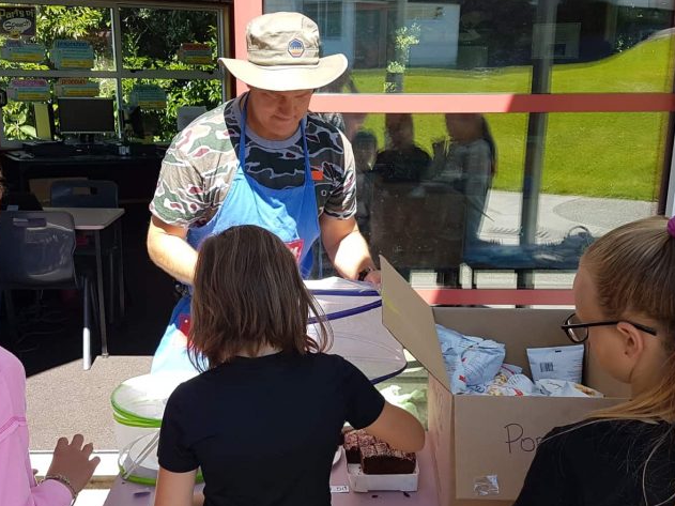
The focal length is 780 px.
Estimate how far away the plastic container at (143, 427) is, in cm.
169.5
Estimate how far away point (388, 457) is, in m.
1.683
